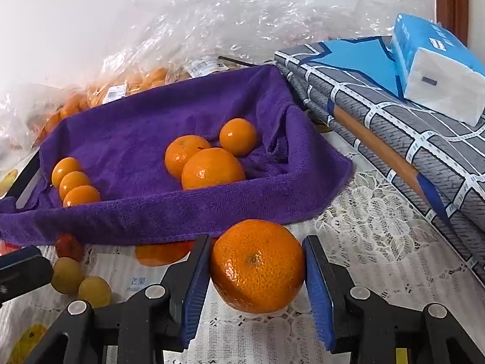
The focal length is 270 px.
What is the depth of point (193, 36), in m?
0.380
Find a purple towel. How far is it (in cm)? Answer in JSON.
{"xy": [294, 171], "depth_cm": 15.5}
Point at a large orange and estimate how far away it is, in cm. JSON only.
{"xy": [258, 263], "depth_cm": 9.8}
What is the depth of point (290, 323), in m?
0.123
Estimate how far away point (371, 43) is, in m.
0.302
